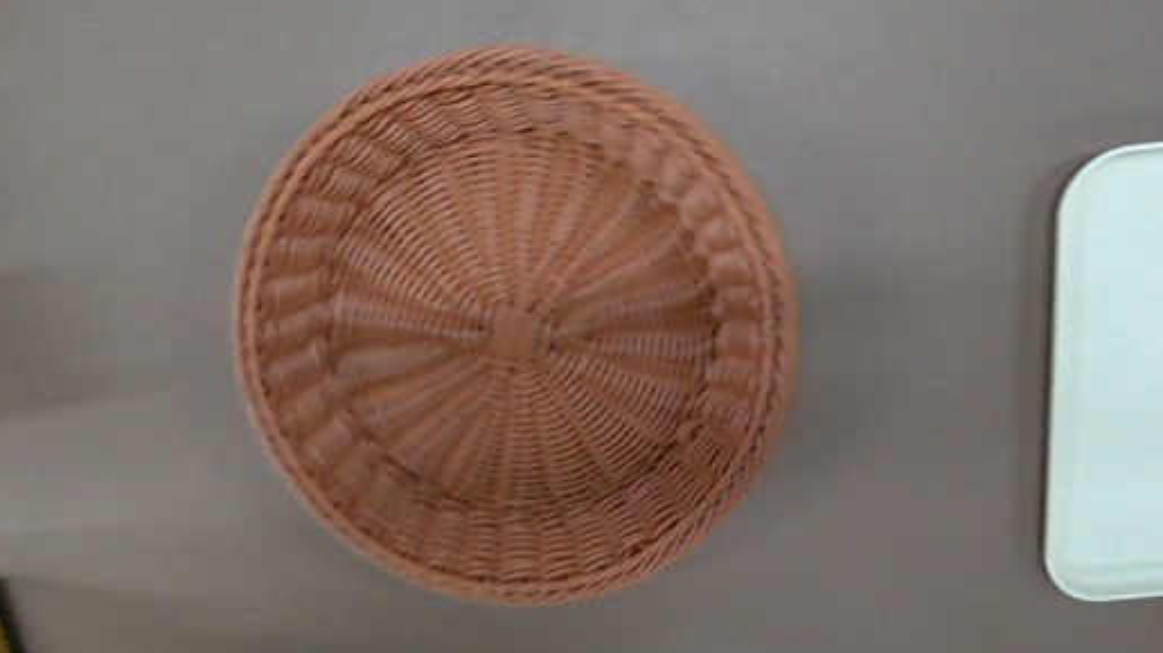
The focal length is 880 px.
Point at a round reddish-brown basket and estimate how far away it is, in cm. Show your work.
Position in the image: (515, 302)
Edge pixels: (315, 126), (713, 524)
Size in the image = √((713 − 315)² + (524 − 126)²) = 563 px
Physical size ≈ 28.7 cm
Distance = focal length × physical size ÷ size in the image = 880 × 28.7 ÷ 563 = 44.9 cm
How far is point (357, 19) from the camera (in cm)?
46.0
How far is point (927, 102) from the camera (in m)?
0.46
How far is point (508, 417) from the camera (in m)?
0.51
